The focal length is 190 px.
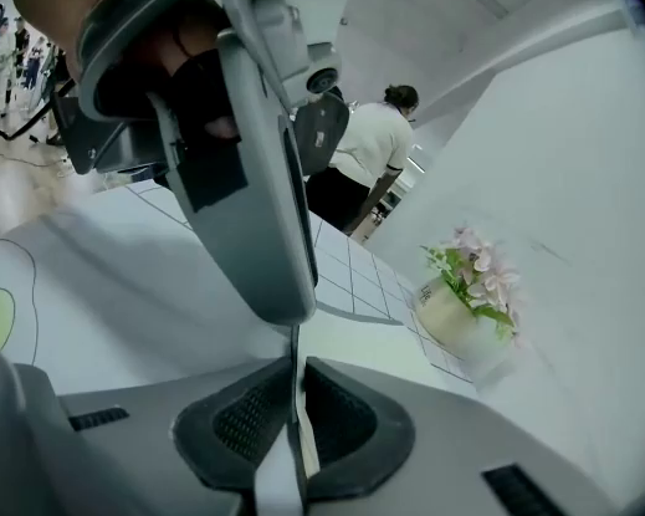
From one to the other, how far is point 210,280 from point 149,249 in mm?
57

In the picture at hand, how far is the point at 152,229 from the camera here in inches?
4.89

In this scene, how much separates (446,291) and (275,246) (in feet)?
1.085

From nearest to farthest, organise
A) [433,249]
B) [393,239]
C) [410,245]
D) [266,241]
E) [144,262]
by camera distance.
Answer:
[266,241] → [144,262] → [433,249] → [410,245] → [393,239]

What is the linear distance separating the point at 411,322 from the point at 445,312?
0.062 m

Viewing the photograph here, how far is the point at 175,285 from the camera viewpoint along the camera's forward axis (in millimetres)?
107

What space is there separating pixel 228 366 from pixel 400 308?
0.927 ft

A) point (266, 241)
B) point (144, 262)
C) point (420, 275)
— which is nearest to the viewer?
point (266, 241)

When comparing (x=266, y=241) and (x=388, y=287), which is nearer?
(x=266, y=241)

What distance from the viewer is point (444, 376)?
228 mm

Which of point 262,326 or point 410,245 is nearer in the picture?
point 262,326

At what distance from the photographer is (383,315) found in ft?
0.828

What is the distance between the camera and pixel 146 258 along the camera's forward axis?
0.104m

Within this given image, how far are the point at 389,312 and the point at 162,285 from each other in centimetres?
27.6

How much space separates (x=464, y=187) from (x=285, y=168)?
898 mm

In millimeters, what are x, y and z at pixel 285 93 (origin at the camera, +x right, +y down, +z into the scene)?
(-20, -103, 94)

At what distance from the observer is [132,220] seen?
0.377ft

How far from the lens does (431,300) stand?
0.312 meters

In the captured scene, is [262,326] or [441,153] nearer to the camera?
[262,326]

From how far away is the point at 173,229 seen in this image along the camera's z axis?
0.458 ft

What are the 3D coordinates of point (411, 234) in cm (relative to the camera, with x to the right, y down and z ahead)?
(42.4, -11.2, 85.6)

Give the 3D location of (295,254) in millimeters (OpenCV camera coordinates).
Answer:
(-11, -2, 74)

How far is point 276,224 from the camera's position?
0.063 metres
